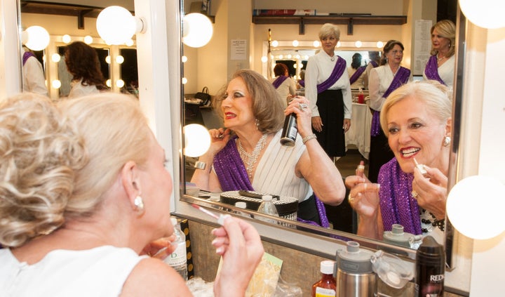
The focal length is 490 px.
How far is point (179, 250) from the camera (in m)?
1.378
